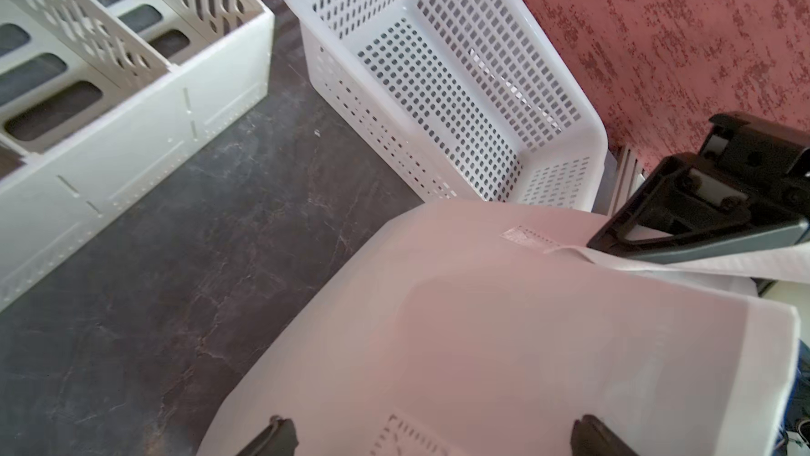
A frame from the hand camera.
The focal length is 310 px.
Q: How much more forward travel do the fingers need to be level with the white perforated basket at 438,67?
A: Approx. 40.9 cm.
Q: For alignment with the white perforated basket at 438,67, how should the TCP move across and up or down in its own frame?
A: 0.7 cm to the right / 11.5 cm up.
